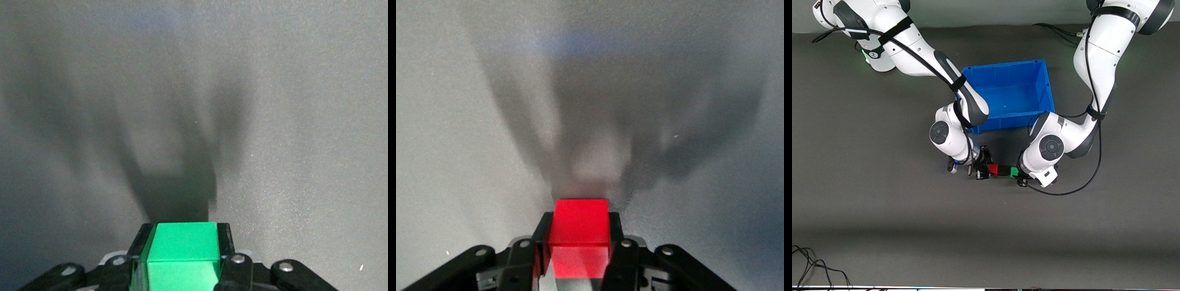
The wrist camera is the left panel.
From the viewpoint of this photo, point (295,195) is 6.7 inches away.
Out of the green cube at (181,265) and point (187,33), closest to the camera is the green cube at (181,265).
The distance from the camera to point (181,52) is 5.8 inches.
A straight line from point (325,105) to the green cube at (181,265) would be 4.4 inches long.
